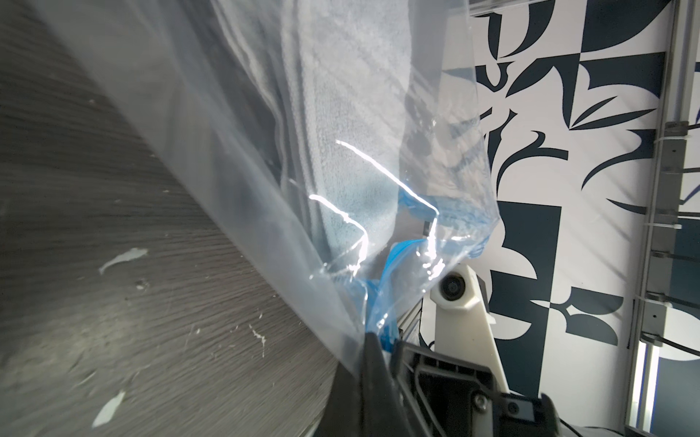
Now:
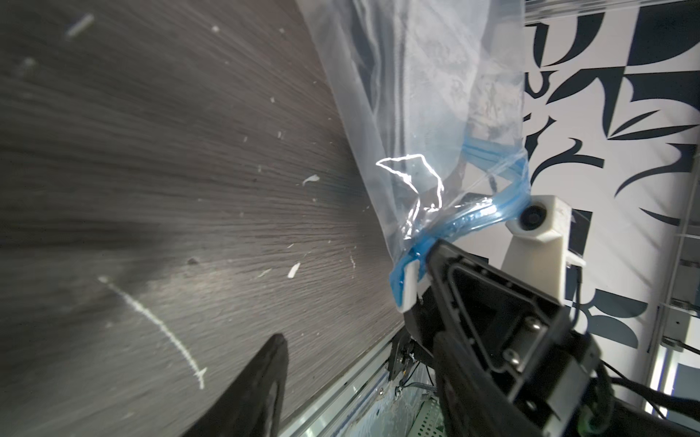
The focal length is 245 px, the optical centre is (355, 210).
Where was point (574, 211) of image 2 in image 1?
[544, 207]
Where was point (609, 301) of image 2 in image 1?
[585, 298]
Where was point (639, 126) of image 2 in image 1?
[599, 114]
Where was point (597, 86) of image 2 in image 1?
[554, 75]
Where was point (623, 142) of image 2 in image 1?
[585, 131]
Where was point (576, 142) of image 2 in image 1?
[539, 135]
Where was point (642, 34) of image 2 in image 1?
[593, 19]
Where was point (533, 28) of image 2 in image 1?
[486, 19]
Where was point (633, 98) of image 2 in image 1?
[591, 86]
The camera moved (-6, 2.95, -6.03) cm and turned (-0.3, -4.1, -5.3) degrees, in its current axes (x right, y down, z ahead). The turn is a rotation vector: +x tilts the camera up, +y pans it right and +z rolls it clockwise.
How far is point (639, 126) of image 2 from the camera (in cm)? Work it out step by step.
In image 1: (599, 114)
Lens distortion: small
Without the rotation = (599, 114) rotated by (0.3, 4.1, 5.3) degrees = (646, 130)
Shift in x = 646 − 639 = 7 px, too small to triangulate
Depth ≈ 55.3 cm
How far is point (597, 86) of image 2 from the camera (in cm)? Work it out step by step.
In image 1: (554, 75)
Lens distortion: small, but non-square pixels can throw off triangulation
Depth ≈ 59.7 cm
